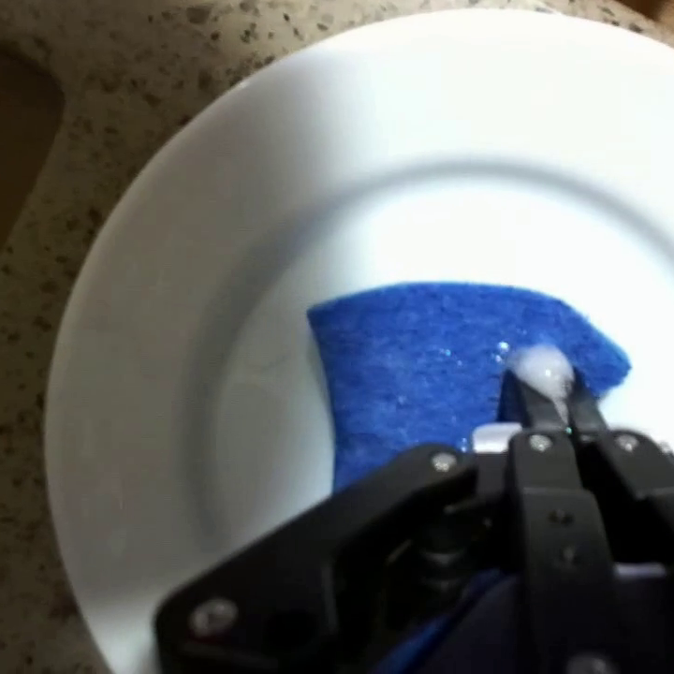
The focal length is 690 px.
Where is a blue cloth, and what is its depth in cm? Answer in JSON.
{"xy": [411, 374], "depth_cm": 17.3}
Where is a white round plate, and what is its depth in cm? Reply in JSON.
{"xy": [468, 84], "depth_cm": 16.6}
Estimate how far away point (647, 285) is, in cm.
18.0
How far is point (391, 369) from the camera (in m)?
0.173
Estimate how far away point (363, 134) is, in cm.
16.7
